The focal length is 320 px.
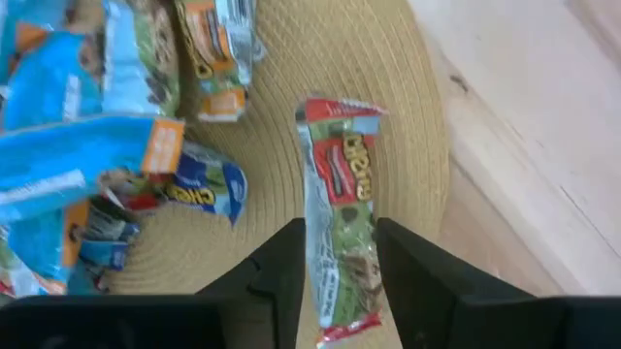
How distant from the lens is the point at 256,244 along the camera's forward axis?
183mm

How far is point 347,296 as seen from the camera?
0.14 m

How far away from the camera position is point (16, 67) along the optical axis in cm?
14.5

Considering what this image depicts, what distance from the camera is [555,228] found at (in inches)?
6.43

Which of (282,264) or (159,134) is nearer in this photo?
(282,264)

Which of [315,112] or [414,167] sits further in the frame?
[414,167]

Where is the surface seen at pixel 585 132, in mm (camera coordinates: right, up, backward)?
(131, 21, -150)

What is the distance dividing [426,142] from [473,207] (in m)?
0.04

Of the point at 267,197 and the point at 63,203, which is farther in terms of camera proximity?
the point at 267,197

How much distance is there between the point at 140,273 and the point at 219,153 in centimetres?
10.0

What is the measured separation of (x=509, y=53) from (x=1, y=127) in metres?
0.23

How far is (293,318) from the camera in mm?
83

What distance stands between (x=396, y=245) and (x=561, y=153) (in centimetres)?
12.5

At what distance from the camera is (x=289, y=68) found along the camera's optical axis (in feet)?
0.51

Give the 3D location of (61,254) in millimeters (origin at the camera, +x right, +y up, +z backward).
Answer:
(-120, -37, -149)

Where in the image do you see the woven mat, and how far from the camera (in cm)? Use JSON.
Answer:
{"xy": [408, 115], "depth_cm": 15.7}

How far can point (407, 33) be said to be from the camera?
0.488 ft

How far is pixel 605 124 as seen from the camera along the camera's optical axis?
0.15 metres
